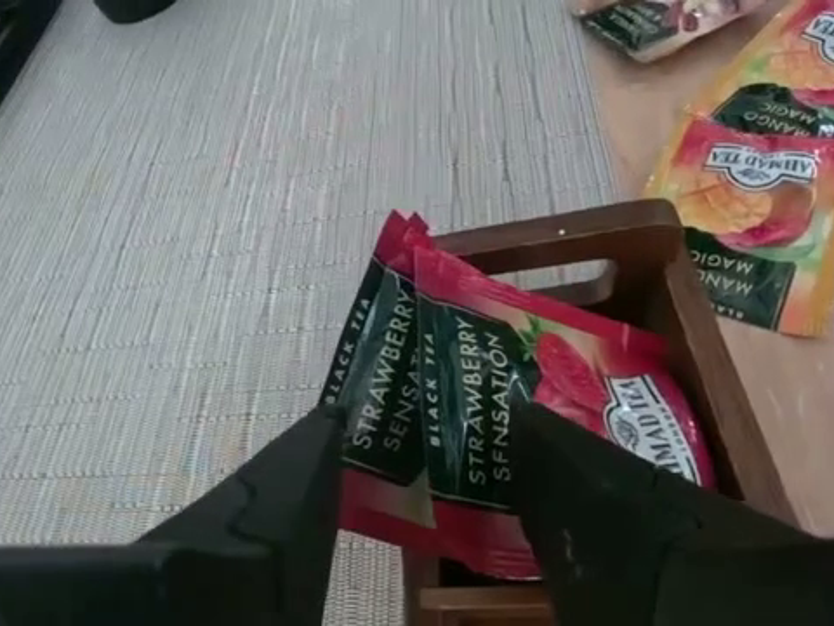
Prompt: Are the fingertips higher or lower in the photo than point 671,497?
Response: Higher.

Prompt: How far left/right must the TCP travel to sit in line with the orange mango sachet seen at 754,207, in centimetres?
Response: 12.3 cm right.

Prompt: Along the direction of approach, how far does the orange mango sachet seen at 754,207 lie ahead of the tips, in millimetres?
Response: Approximately 98 mm.

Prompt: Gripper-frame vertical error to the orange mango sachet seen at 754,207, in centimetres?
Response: 2.6 cm up.

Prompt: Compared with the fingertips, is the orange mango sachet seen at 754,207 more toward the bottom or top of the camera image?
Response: Top.

